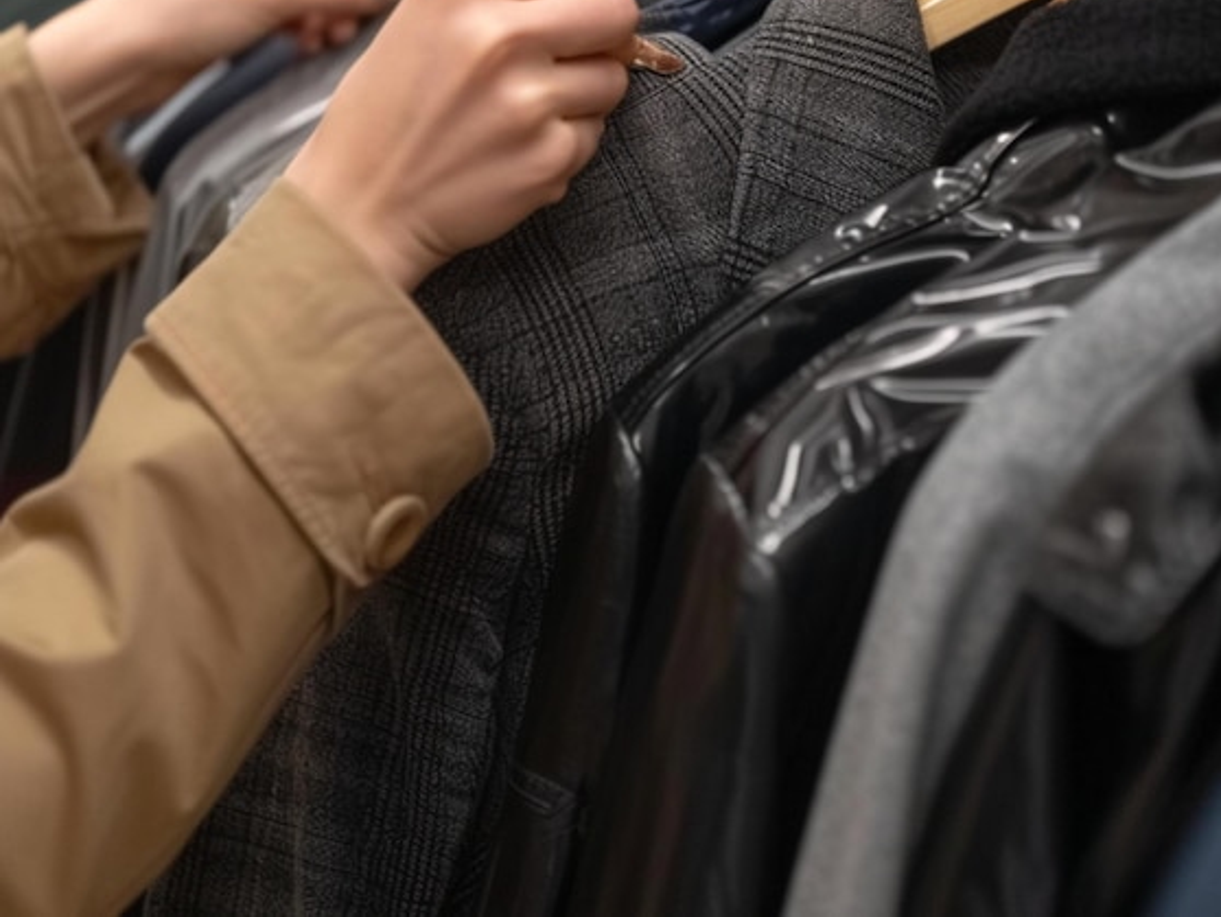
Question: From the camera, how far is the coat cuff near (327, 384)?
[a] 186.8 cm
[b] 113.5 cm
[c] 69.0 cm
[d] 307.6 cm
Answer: [b]

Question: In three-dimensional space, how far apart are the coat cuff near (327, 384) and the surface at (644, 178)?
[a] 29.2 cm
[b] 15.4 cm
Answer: [b]

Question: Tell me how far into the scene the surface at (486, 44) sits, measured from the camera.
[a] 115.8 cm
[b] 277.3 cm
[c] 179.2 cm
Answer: [a]

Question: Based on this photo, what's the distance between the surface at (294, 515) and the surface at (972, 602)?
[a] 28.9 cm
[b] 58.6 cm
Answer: [a]

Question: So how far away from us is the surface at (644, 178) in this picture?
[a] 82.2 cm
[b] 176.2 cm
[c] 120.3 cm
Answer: [c]

